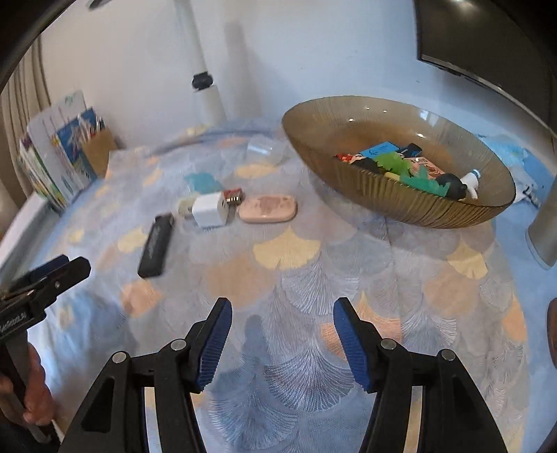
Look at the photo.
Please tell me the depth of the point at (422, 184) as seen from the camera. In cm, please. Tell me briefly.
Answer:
About 15.8 cm from the camera.
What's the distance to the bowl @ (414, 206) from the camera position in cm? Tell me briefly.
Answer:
The bowl @ (414, 206) sits about 11.6 cm away.
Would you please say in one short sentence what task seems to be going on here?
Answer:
A robot seems to be picking up or sorting small items on a table.
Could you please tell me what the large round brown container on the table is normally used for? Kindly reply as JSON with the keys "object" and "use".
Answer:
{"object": "bowl", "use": "holding food or small items"}
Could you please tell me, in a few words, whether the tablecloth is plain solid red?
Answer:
No, it is patterned.
